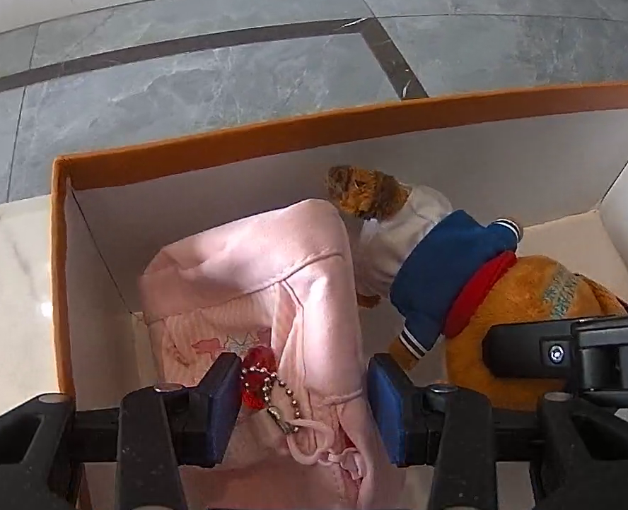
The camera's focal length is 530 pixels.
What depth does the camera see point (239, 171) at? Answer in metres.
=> About 0.184 m
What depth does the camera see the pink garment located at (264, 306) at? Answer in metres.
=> About 0.154 m
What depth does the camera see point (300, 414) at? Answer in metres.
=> About 0.140 m
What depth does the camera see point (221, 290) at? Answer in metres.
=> About 0.161 m
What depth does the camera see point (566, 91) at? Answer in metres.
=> About 0.201 m
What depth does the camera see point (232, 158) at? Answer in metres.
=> About 0.178 m
